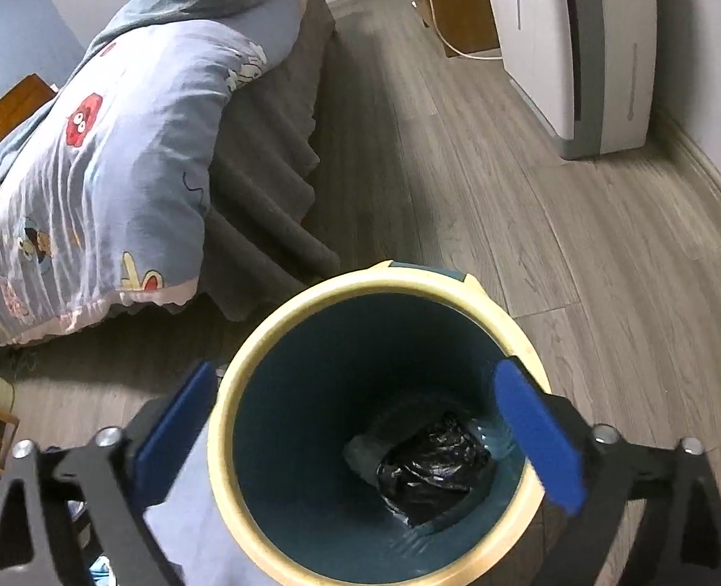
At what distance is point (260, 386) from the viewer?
298 mm

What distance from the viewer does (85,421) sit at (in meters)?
0.703

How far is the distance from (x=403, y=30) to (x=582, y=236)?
4.482 feet

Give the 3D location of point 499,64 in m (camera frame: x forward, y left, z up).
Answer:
(0.870, -0.440, 0.703)

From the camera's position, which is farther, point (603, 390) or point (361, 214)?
point (361, 214)

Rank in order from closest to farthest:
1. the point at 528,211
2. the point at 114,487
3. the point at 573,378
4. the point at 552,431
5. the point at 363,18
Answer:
the point at 114,487 → the point at 552,431 → the point at 573,378 → the point at 528,211 → the point at 363,18

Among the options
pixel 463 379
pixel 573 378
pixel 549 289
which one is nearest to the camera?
pixel 463 379

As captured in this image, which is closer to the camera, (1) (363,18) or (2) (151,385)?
(2) (151,385)

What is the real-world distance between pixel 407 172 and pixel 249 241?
0.441 m

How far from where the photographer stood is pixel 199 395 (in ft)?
0.317

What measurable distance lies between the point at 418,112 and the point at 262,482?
0.910m

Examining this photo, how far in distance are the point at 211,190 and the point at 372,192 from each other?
43.4 cm

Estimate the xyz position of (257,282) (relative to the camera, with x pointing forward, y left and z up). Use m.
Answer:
(0.469, 0.141, 0.014)

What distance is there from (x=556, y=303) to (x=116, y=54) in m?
0.752

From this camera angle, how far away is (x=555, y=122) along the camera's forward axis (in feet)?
1.888

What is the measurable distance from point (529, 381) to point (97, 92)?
0.511 m

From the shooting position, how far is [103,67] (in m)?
0.316

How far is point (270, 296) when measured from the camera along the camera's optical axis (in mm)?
493

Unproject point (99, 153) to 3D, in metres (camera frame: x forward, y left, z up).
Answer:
(0.255, 0.256, 0.130)

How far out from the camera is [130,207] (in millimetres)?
250

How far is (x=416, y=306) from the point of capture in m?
0.285

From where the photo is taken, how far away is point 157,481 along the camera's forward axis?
6.6cm

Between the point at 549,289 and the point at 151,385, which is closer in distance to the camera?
the point at 549,289
